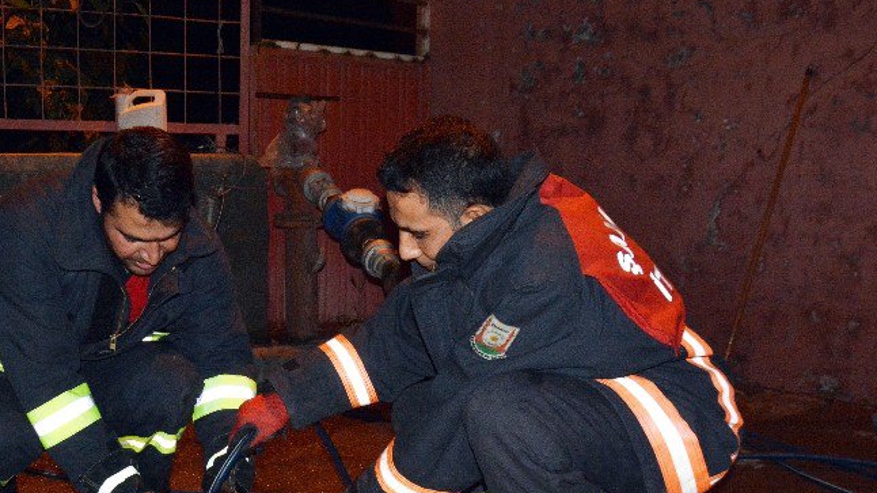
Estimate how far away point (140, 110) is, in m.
5.488
